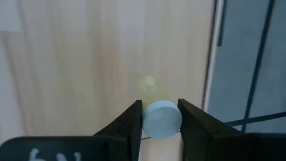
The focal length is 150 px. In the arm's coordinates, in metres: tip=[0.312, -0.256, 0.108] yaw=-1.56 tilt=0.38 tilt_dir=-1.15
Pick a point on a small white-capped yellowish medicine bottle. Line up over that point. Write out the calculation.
Small white-capped yellowish medicine bottle: at (161, 118)
Spot straight below the gripper: (158, 106)
Offset right in the image ≈ -0.006 m (as if seen from straight overhead; perspective puts the point's pixel right of the landing spot)
Offset up in the image ≈ -0.001 m
Image right, in the arm's axes = (cos(yaw), sin(yaw)) = (cos(-1.56), sin(-1.56)) = (0.011, -1.000)
Image up, in the arm's axes = (-sin(yaw), cos(yaw)) = (1.000, 0.011)
Move = offset right × image right + offset up × image up = -0.006 × (0.011, -1.000) + (-0.001) × (1.000, 0.011) = (-0.001, 0.006) m
Goal = tip + move = (0.312, -0.256) + (-0.001, 0.006) = (0.311, -0.250) m
Length of the move = √((-0.001)² + 0.006²) = 0.006 m
Lined up before moving (within 0.02 m)? 0.006 < 0.02, so yes
